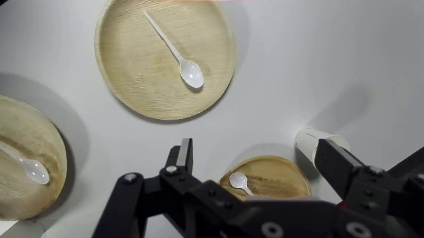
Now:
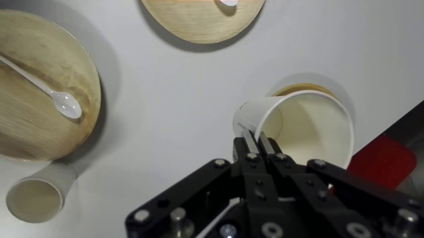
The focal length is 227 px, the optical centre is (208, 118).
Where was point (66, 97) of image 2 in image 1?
[36, 164]
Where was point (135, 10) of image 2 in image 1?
[104, 87]
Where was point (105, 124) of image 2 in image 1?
[73, 186]
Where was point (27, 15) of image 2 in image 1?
[0, 96]
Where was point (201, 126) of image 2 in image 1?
hidden
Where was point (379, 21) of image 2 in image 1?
[345, 99]
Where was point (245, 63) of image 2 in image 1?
[210, 134]
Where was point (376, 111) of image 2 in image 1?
hidden
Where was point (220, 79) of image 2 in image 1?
hidden
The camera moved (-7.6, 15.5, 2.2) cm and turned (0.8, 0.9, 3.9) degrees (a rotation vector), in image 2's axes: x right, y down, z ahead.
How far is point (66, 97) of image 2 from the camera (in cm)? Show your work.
In image 1: (36, 164)
Lens distortion: small
With the camera's turn undone = (36, 164) rotated by (-0.8, -0.9, -3.9) degrees = (33, 180)
Parallax in y = 180 - 97 = 83 px
Pixels from centre = 180 - 118 = 62 px
Depth = (focal length * move down - pixels from centre * move ahead) / parallax = (227 * 15.5 - 62 * 2.2) / 83 = (3518.5 - 136.4) / 83 = 3382.1 / 83 = 40.7 cm
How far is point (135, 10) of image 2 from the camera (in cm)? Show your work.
In image 1: (104, 87)
Lens distortion: small
With the camera's turn undone = (104, 87) rotated by (-0.8, -0.9, -3.9) degrees = (98, 97)
Parallax in y = 97 - 10 = 87 px
Pixels from centre = 97 - 118 = -21 px
Depth = (focal length * move down - pixels from centre * move ahead) / parallax = (227 * 15.5 - (-21) * 2.2) / 87 = (3518.5 - (-46.2)) / 87 = 3564.7 / 87 = 41.0 cm
